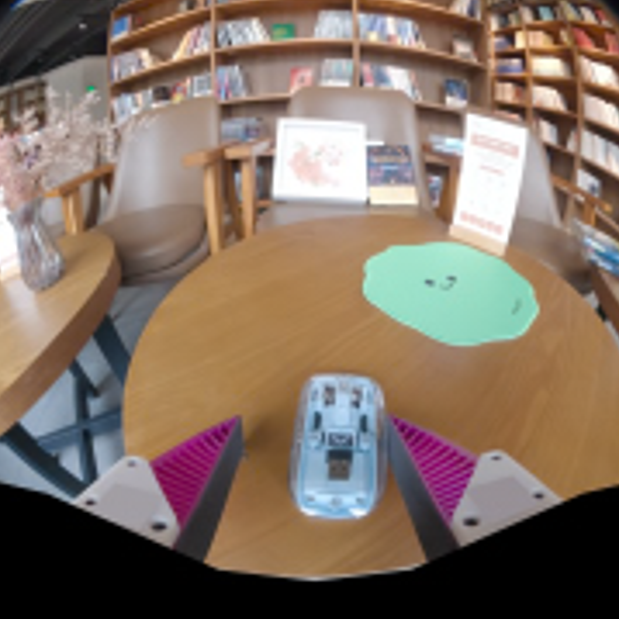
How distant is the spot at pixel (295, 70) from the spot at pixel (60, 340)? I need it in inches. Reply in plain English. ~82.0 inches
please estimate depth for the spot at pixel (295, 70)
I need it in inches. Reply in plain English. 61.0 inches from the camera.
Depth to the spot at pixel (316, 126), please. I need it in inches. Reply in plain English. Around 33.9 inches.
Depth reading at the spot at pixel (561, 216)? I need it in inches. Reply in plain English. The camera is 74.9 inches from the spot at pixel (561, 216).
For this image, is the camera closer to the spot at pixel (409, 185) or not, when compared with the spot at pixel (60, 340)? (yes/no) No.
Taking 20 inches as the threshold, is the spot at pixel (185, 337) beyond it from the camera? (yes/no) No.
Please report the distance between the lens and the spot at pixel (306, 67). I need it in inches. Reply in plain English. The spot at pixel (306, 67) sits about 61.0 inches away.
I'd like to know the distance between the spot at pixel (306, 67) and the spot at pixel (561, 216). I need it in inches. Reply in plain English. The distance is about 97.6 inches.
